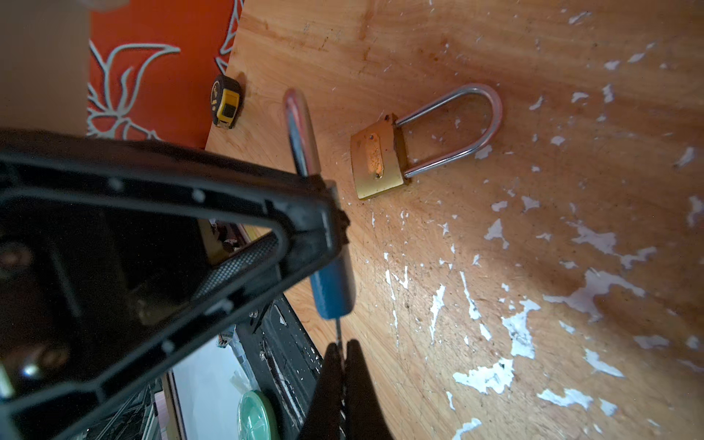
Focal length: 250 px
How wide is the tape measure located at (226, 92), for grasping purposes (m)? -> 0.049 m
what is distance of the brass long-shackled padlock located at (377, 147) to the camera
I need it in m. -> 0.201 m
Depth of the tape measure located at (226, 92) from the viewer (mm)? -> 384 mm
